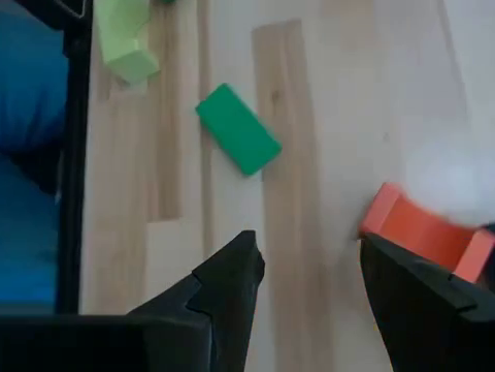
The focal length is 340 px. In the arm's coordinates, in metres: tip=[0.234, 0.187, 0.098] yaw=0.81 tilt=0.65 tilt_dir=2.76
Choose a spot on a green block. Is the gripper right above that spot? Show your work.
Green block: pixel (238, 128)
Going straight down, the gripper lands at: (342, 256)
Offset right in the picture ≈ -0.062 m
Offset up in the picture ≈ 0.081 m
Picture right, in the arm's axes = (cos(yaw), sin(yaw)) = (cos(0.81), sin(0.81)) = (0.689, 0.724)
Picture up, in the arm's axes = (-sin(yaw), cos(yaw)) = (-0.724, 0.689)
Move = offset right × picture right + offset up × picture up = -0.062 × (0.689, 0.724) + 0.081 × (-0.724, 0.689) = (-0.101, 0.011) m
Goal = tip + move = (0.234, 0.187) + (-0.101, 0.011) = (0.133, 0.198) m
Length of the move = √((-0.101)² + 0.011²) = 0.102 m
Lined up (within 0.02 m)? 0.102 ≥ 0.02, so no
